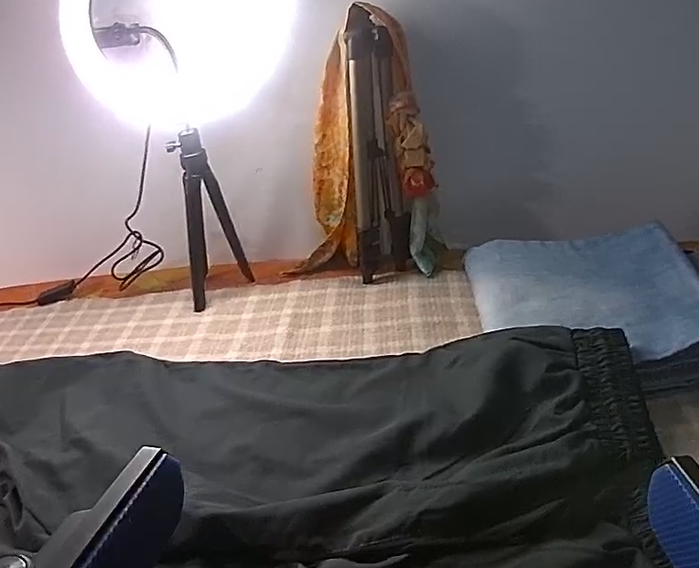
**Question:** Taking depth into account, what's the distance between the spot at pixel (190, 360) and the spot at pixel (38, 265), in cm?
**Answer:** 39.2 centimetres

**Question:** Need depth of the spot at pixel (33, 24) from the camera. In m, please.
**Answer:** 0.604 metres

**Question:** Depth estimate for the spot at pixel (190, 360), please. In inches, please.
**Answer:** 22.4 inches

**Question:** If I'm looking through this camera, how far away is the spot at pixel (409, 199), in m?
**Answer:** 0.662 metres

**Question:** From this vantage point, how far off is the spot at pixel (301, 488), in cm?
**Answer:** 40.0 centimetres

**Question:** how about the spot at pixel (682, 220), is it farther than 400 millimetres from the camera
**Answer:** Yes

